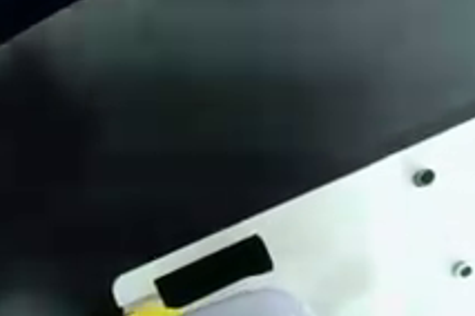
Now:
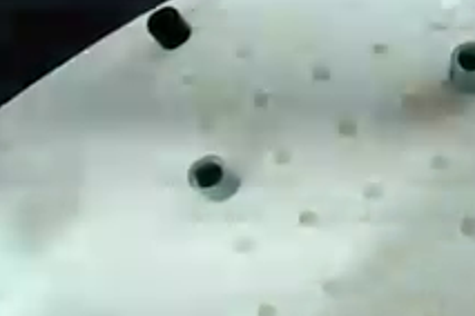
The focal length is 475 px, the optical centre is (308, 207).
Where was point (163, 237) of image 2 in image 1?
[432, 296]
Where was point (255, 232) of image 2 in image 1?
out of view
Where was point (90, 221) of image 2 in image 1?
[383, 291]
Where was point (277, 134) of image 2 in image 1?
out of view
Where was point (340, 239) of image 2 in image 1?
out of view
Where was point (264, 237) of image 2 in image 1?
out of view
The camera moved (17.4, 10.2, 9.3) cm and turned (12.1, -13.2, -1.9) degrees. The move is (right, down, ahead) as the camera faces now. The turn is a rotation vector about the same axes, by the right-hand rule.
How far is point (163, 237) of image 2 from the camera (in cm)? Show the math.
Same point in image 1: (432, 296)
Lens distortion: too large to triangulate
Estimated depth ~ 14.0 cm
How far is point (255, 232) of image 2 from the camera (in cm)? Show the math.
Same point in image 1: out of view, so can't triangulate
Estimated depth ~ 13.4 cm
